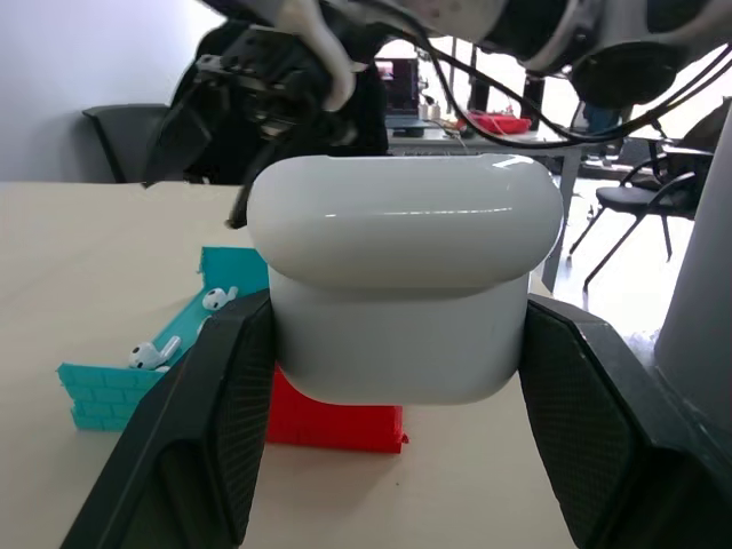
How far into the scene is the spot at (342, 345), counting from the camera? Reply in plain English.
About 0.083 meters.
For this image, determine the depth of the spot at (388, 472). Reply in plain English.
It's roughly 0.190 meters from the lens.
Is the gap between the camera and the spot at (490, 345) smaller than 0.2 meters? (yes/no)
yes
Estimate the camera's range to the spot at (447, 359). Reply in plain English.
Somewhere near 0.084 meters.
